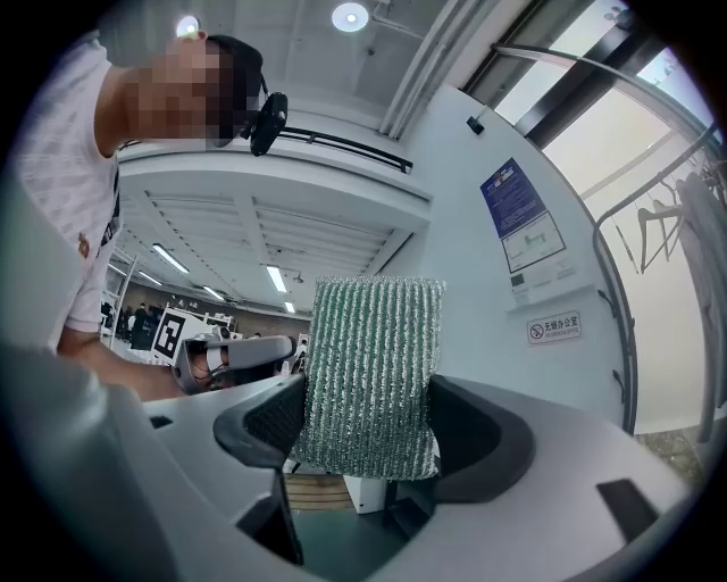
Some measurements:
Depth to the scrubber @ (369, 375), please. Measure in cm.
8 centimetres
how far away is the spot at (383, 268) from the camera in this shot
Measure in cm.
267 centimetres
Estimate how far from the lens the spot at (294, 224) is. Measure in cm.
208 centimetres
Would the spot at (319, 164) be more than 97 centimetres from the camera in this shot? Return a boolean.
True
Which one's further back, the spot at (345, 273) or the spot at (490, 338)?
The spot at (345, 273)
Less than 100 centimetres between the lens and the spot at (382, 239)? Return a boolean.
False
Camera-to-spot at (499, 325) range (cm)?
76 centimetres
